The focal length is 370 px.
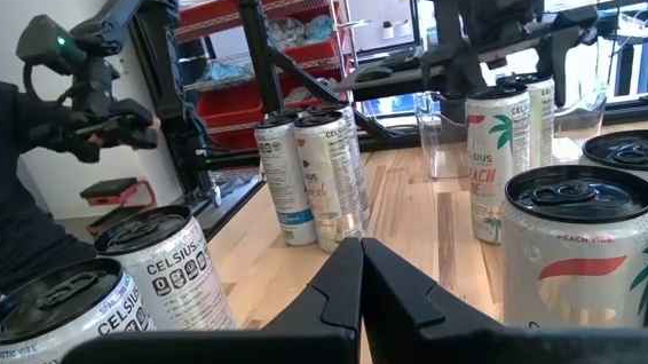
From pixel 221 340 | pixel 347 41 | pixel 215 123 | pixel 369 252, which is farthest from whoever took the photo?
pixel 215 123

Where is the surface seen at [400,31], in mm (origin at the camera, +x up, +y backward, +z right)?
(1320, -3261, 668)

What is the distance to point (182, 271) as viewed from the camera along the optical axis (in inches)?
8.27

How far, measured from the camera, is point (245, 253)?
1.582ft

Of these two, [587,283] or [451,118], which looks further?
[451,118]

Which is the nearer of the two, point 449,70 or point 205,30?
point 449,70

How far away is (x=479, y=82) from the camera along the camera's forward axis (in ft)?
1.327

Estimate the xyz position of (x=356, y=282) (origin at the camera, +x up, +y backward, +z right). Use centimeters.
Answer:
(-2.0, -7.5, 0.7)

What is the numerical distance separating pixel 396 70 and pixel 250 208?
96.0cm

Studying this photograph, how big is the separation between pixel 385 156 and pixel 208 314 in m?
0.556

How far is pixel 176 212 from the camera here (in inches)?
9.04

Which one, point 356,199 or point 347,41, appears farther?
point 347,41

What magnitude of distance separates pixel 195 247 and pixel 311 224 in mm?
247

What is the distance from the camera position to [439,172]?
22.53 inches

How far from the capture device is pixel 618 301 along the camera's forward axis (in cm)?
16.7

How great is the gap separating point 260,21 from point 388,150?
1.180ft

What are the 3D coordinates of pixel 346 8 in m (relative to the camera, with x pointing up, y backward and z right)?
(1.343, -2.888, 0.173)

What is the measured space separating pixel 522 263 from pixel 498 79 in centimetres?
28.1

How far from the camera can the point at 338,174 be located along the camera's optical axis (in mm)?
397

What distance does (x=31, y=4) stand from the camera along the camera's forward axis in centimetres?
215.4

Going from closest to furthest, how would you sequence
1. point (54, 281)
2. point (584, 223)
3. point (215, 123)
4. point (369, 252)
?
point (369, 252) < point (584, 223) < point (54, 281) < point (215, 123)

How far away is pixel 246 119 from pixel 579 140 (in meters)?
2.751

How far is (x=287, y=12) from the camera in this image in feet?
9.595
